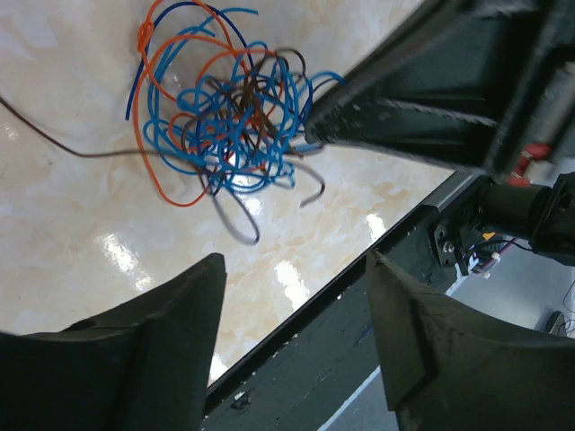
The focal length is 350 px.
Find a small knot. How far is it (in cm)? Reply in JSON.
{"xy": [146, 29], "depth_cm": 18.7}
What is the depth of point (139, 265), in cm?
21.7
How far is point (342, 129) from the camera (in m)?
0.154
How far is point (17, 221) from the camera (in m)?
0.177
